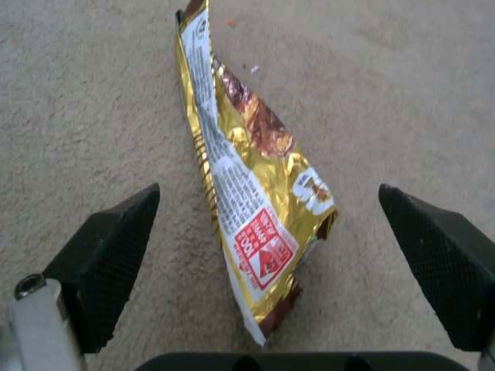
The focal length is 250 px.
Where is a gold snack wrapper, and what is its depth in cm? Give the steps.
Pixel: (247, 170)
Edges: (202, 180), (300, 150)
Apparent size = sqrt((300 - 202)^2 + (180 - 150)^2) = 102 px
Real size ≈ 6.7 cm
Depth = focal length * real size / apparent size = 250 * 6.7 / 102 = 16.4 cm
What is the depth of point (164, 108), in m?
0.206
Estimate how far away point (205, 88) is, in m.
0.187
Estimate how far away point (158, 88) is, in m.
0.213
